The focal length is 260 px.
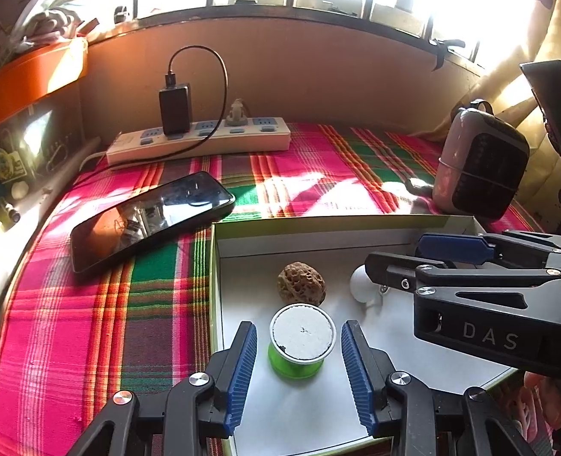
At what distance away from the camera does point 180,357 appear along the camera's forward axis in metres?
0.138

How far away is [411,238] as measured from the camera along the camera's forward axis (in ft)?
0.700

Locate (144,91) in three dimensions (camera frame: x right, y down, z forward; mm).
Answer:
(-250, -257, 394)

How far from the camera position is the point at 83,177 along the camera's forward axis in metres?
0.298

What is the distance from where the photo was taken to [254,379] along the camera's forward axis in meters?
0.130

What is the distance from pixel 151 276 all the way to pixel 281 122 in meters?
0.281

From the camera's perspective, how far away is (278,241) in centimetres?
19.3

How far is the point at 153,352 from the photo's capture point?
13.8cm

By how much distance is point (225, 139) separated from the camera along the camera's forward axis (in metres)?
0.322

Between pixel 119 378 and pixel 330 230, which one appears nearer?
pixel 119 378

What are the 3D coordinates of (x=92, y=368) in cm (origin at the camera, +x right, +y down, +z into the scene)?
(-12.6, 8.5, 12.1)

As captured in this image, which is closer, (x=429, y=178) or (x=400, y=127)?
(x=429, y=178)

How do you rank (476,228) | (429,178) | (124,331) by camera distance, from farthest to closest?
(429,178) → (476,228) → (124,331)

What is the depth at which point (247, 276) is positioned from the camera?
184mm

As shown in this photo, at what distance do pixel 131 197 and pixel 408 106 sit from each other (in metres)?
0.515

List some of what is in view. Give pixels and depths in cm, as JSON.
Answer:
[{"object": "brown walnut", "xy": [301, 283], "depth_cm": 15.2}, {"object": "black phone", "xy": [150, 220], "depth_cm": 21.2}, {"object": "charger", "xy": [200, 141], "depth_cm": 31.3}]

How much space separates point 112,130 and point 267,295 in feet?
1.561

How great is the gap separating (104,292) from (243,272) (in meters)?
0.112
